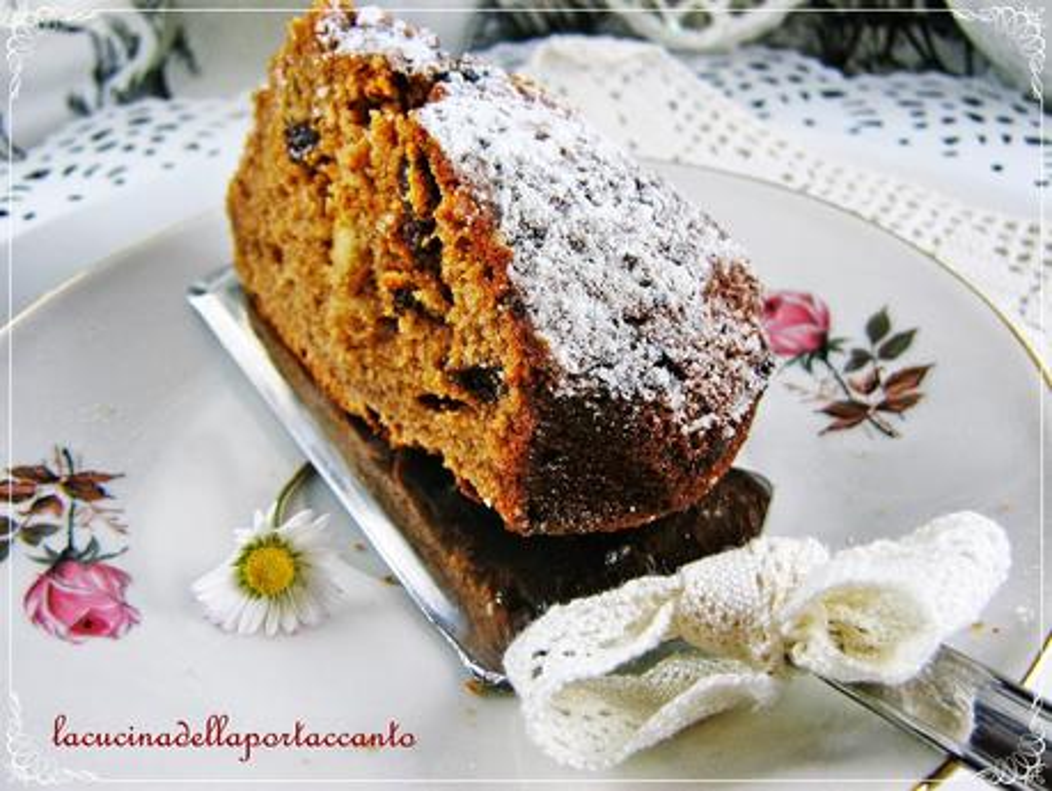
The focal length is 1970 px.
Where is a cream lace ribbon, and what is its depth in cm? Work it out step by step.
Position in the image: (743, 631)
Edges: (523, 695), (1005, 558)
Span in pixels = sqrt((1005 - 523)**2 + (695 - 558)**2) = 501 px
True span ~ 7.0 cm
Distance from the camera = focal length * true span / span in pixels = 1970 * 7.0 / 501 = 27.5 cm
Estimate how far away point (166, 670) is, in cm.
29.4
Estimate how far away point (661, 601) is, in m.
0.284
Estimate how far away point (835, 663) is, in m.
0.271
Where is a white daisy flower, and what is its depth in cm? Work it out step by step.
Position in the image: (276, 574)
Edges: (207, 615), (333, 542)
Span in pixels = sqrt((333 - 207)**2 + (615 - 542)**2) = 146 px
True span ~ 2.3 cm
Distance from the camera = focal length * true span / span in pixels = 1970 * 2.3 / 146 = 31.0 cm
